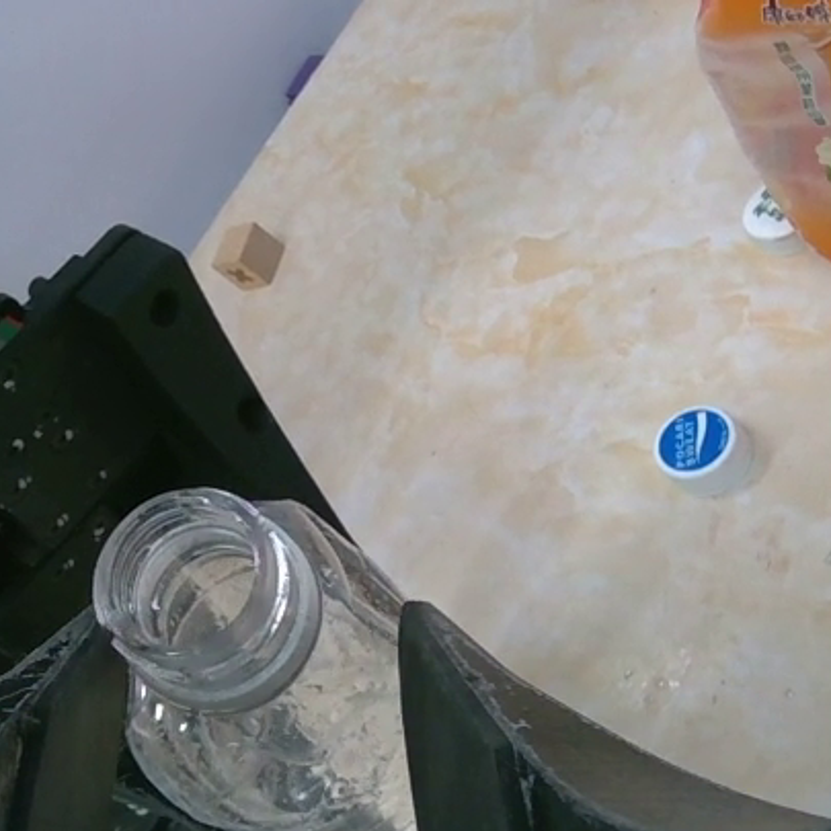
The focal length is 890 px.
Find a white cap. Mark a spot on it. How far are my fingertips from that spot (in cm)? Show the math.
Where the fingertips would meet: at (264, 621), depth: about 14.9 cm
White cap: at (700, 442), depth: about 31.3 cm
Ahead = object depth - fingertip depth = 31.3 - 14.9 = 16.4 cm
Right of the fingertips: about 15.0 cm
Down from the fingertips: about -4.0 cm
Straight-line distance = sqrt(ahead^2 + right^2 + down^2) = sqrt(16.4^2 + 15.0^2 + (-4.0)^2) = 22.6 cm
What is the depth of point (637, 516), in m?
0.335
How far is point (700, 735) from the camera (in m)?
0.287
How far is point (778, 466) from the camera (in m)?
0.305
